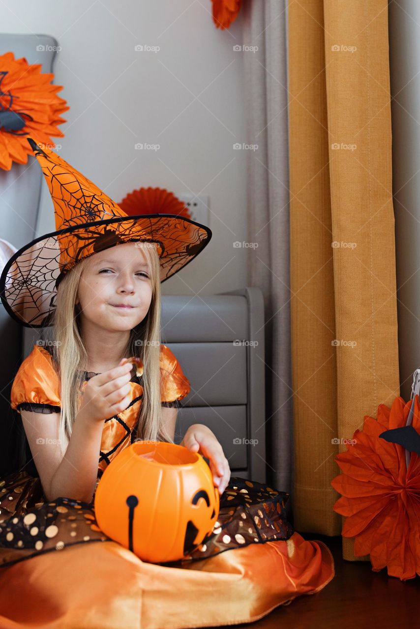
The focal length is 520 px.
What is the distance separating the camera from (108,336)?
1045mm

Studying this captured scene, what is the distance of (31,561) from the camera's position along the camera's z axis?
713 mm

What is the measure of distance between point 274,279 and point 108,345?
491mm

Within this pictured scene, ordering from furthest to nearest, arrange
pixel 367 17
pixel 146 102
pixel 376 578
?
1. pixel 146 102
2. pixel 367 17
3. pixel 376 578

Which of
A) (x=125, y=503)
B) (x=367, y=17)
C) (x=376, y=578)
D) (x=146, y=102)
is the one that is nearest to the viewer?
(x=125, y=503)

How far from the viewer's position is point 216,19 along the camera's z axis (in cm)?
162

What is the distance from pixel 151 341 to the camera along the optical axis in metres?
1.10

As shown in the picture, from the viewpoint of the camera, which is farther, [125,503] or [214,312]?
[214,312]

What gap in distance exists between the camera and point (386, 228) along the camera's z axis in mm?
1057

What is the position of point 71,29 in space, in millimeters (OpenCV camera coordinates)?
(-419, -864, 1584)

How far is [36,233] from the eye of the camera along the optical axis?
59.3 inches

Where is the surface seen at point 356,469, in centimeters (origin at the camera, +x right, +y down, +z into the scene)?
(27, 28, 96)

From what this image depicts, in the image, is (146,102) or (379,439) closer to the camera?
(379,439)

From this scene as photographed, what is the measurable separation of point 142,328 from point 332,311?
1.36 feet

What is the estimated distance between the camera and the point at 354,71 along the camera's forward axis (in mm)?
1055

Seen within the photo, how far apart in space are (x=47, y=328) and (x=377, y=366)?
700mm

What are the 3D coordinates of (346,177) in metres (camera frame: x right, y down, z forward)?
(0.27, -0.27, 1.04)

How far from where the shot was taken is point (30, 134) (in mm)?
1467

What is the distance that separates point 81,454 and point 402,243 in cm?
77

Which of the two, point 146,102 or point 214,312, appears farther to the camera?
point 146,102

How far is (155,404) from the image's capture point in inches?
41.2

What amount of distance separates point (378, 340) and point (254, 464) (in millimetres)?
416

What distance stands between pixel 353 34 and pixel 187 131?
0.67 meters
